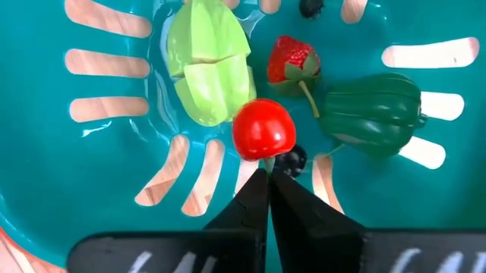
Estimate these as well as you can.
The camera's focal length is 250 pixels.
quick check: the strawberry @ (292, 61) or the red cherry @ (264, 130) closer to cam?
The red cherry.
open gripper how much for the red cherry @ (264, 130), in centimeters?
2.6 centimeters.
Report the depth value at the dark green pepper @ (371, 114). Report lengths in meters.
0.132 meters.
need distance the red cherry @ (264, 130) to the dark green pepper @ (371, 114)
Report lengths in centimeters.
6.9 centimeters.
